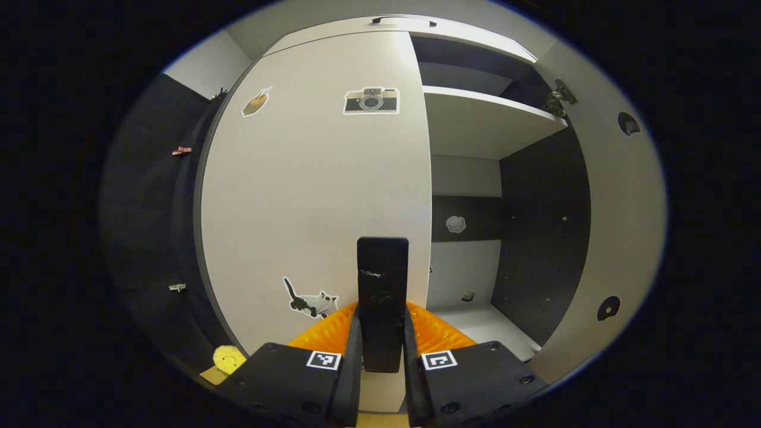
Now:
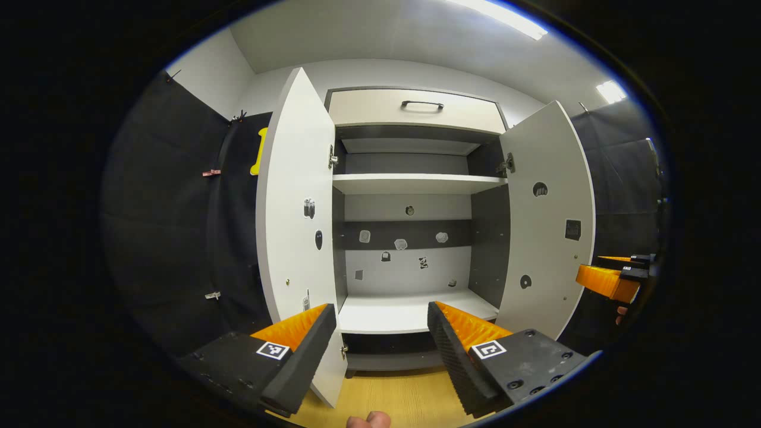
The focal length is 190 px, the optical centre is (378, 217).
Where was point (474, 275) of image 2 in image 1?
[502, 286]
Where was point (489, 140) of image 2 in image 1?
[521, 73]
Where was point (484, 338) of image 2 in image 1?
on the gripper
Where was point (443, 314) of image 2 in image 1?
on the gripper
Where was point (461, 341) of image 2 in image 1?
on the gripper
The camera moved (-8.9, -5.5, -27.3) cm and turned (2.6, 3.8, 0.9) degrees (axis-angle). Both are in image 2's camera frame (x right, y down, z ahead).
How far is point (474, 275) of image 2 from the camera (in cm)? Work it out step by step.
In image 1: (502, 286)
Lens distortion: too large to triangulate
Depth by eye ~ 67.1 cm
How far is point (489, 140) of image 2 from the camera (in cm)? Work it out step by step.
In image 1: (521, 73)
Lens distortion: too large to triangulate
Depth by eye ~ 48.4 cm
